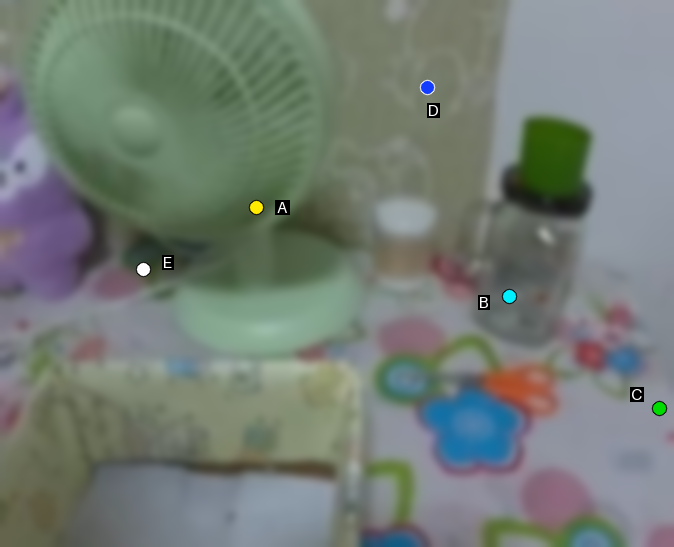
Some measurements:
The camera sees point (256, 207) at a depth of 41 cm.
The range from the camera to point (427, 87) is 55 cm.
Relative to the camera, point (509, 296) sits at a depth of 49 cm.
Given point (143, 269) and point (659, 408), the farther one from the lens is point (143, 269).
